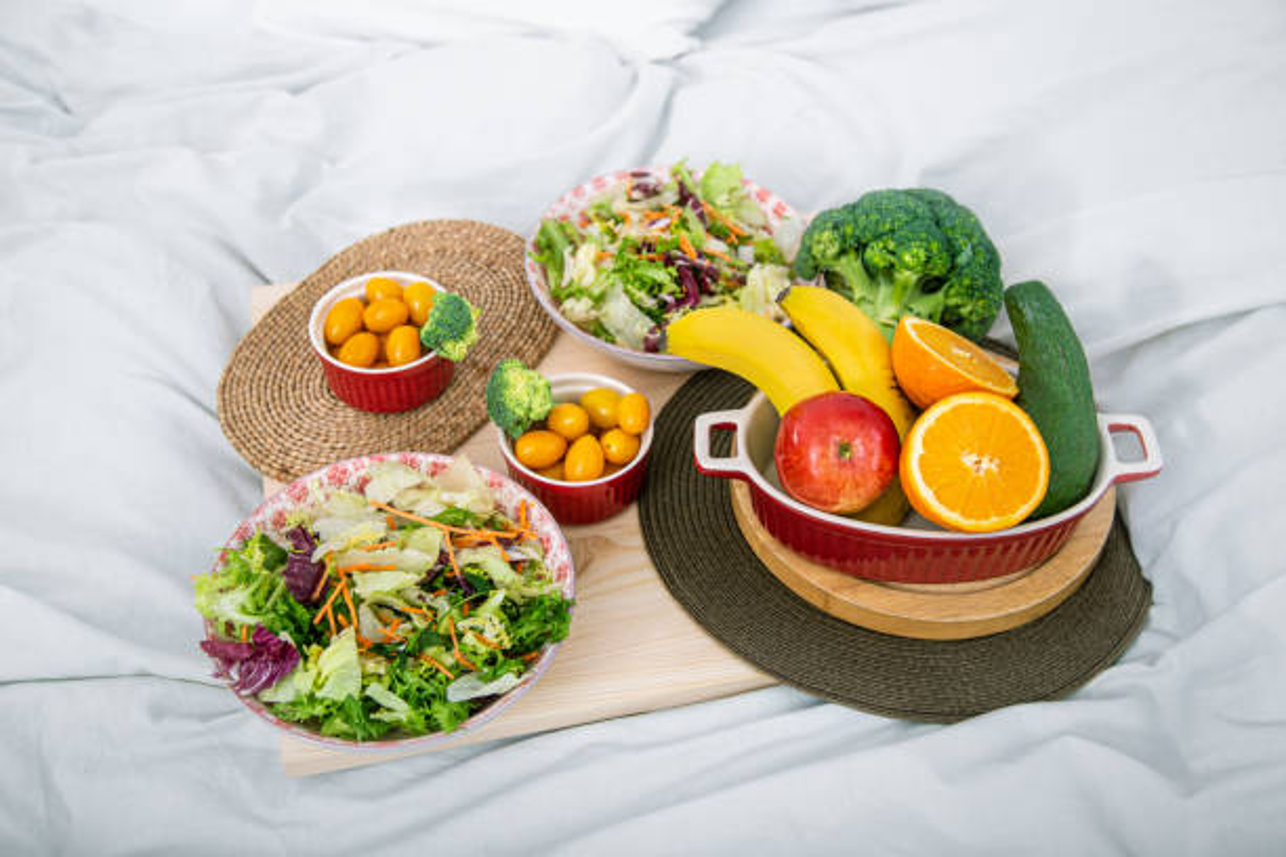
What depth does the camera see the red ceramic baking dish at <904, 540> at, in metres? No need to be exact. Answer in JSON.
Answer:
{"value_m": 0.65}
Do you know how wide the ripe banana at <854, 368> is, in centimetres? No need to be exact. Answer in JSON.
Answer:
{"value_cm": 3}
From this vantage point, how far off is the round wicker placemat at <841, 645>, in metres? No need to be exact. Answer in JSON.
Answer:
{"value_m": 0.70}
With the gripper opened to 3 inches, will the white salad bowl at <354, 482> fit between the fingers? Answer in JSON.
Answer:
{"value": false}
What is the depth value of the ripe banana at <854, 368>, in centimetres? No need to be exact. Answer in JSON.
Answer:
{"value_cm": 72}
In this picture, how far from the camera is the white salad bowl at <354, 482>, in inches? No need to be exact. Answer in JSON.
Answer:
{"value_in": 29}
